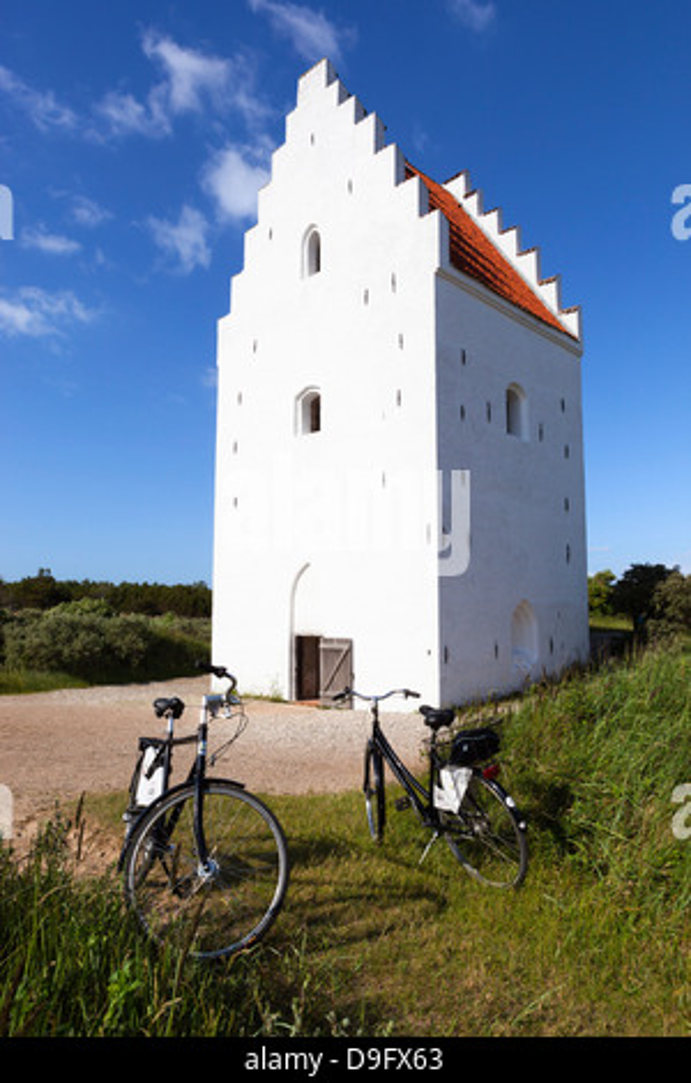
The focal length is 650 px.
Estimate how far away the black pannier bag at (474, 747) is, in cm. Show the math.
Endpoints: (450, 747), (499, 747)
Physical size ≈ 31.8 cm
Size in the image = 499 - 450 = 49 px
Depth = focal length × physical size / size in the image = 650 × 31.8 / 49 = 421.8 cm
